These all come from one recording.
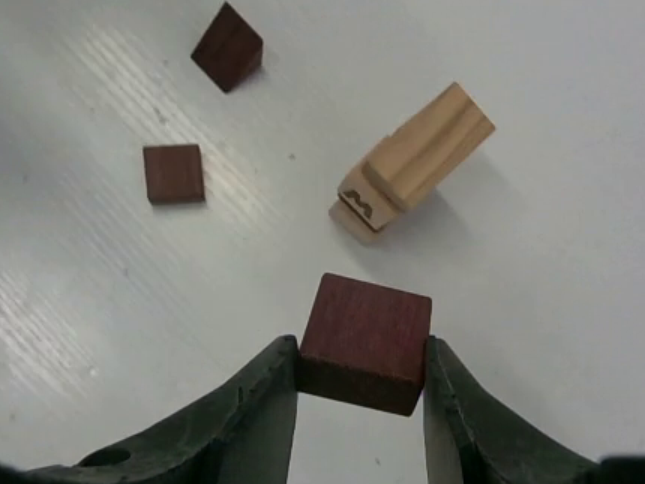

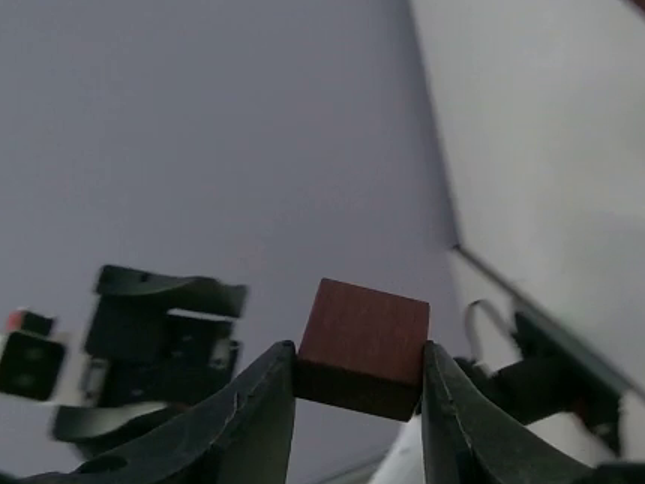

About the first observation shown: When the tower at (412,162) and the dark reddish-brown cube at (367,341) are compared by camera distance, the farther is the tower.
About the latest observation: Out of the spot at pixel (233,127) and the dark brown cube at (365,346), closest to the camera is the dark brown cube at (365,346).
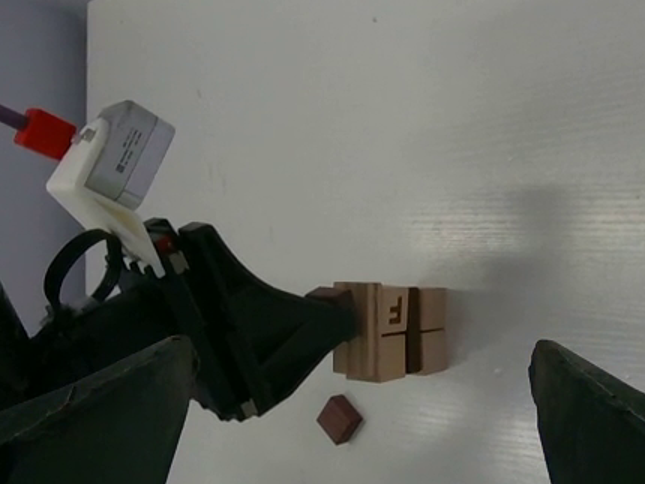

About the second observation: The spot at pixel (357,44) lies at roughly seventy-four centimetres from the camera.
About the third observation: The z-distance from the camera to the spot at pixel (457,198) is forty-two centimetres.
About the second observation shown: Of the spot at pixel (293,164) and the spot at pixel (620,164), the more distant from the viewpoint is the spot at pixel (293,164).
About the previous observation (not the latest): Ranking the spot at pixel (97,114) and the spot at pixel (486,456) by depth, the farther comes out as the spot at pixel (97,114).
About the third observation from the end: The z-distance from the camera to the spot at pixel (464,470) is seven centimetres.
